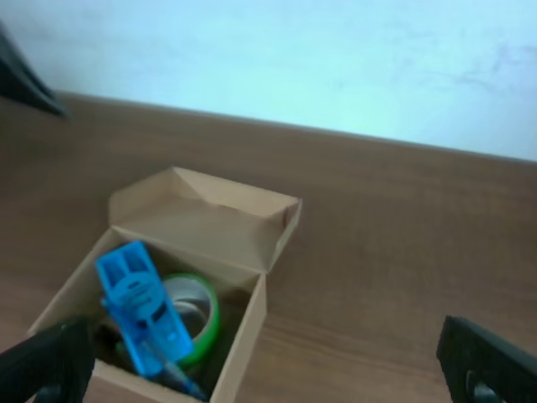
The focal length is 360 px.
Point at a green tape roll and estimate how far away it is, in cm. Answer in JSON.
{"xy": [190, 291], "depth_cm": 41.2}
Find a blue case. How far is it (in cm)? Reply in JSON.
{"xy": [133, 287], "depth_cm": 36.9}
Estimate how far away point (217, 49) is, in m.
0.646
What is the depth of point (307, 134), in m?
0.699
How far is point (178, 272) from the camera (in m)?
0.440
